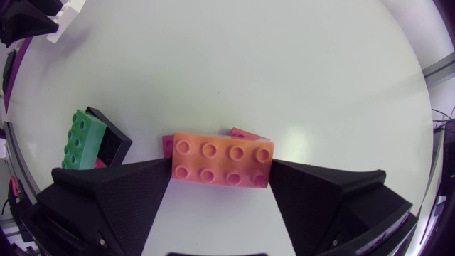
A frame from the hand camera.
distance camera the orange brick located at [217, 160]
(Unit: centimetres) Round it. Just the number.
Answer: 10
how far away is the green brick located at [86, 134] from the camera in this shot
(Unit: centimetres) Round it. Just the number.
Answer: 10
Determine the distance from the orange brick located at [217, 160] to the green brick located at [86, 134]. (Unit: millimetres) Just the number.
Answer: 107
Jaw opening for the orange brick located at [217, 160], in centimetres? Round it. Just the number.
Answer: 3
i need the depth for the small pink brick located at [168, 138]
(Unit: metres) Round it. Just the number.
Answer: 0.12
